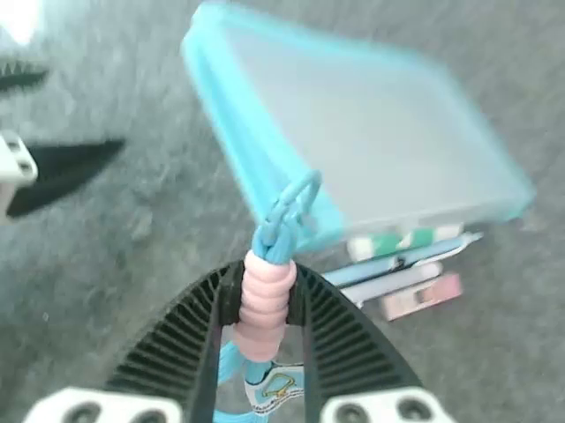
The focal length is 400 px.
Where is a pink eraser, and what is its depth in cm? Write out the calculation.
Pixel: (418, 297)
Opposite edges: (383, 309), (459, 282)
Size in the image = sqrt((459 - 383)^2 + (309 - 282)^2) = 81 px
Actual size ≈ 6.4 cm
Distance from the camera = focal length * actual size / size in the image = 400 * 6.4 / 81 = 31.6 cm
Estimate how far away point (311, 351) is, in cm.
9.6
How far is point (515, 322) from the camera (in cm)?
31.6
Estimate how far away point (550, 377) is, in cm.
31.9
